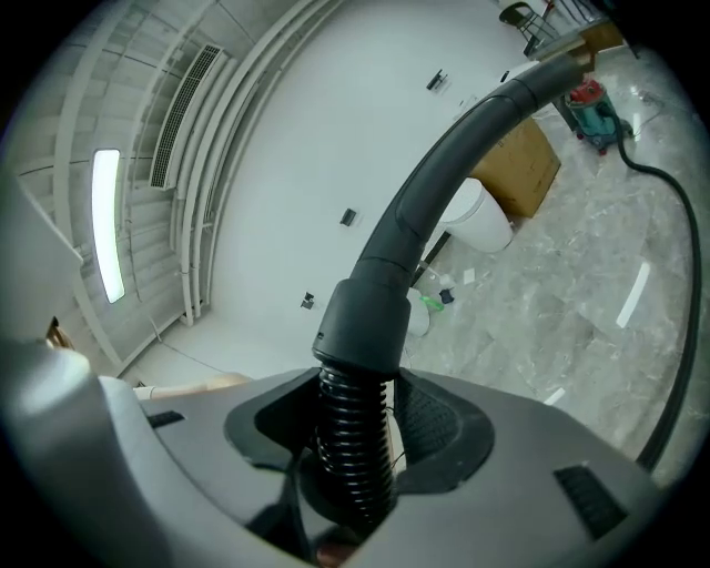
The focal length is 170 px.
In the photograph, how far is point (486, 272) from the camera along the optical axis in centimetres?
110.6

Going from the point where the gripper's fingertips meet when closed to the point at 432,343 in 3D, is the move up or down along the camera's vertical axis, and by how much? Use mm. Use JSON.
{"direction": "down", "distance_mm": 429}

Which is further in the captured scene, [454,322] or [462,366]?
[454,322]

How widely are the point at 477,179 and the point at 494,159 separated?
0.735 ft

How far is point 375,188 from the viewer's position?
1.541m

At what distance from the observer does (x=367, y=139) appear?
1323mm

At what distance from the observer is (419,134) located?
1.270 meters

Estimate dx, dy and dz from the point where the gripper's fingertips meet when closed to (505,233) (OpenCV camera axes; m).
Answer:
(1.057, -0.426, 0.826)

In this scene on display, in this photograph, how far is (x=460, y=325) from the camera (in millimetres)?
1125

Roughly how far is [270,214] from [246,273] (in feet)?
2.804

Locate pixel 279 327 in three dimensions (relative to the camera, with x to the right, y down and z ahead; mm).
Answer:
(-1184, 633, 2368)

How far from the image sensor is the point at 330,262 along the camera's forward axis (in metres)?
1.913

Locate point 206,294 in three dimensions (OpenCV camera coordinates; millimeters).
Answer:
(-2262, 128, 2027)

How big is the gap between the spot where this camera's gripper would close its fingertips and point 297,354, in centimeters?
294.1

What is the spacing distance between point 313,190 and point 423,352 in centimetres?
187.7

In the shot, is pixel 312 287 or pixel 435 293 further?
pixel 312 287

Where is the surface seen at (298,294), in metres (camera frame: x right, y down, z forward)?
(-0.757, 0.111, 2.112)

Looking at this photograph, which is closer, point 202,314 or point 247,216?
point 247,216

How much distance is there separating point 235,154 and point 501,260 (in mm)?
2666

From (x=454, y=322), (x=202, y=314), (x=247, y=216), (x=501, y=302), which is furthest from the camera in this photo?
(x=202, y=314)

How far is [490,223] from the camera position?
2.919 feet

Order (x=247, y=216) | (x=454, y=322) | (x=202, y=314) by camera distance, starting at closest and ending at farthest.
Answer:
(x=454, y=322)
(x=247, y=216)
(x=202, y=314)

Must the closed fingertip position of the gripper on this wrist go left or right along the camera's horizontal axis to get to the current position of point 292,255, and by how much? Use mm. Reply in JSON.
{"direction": "left", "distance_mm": 754}

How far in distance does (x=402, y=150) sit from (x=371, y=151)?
308mm

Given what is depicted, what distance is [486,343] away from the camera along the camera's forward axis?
2.876ft

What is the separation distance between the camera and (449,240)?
1.694 meters

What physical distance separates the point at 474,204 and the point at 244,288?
263.5 cm
